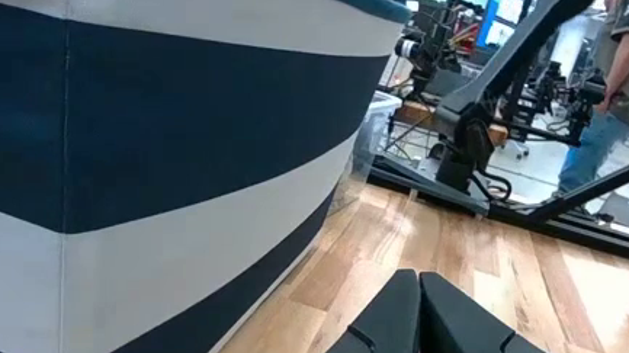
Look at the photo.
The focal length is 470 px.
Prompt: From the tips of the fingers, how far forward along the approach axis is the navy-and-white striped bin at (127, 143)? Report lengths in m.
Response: about 0.056 m

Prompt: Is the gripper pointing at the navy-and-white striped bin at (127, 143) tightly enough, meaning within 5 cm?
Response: no

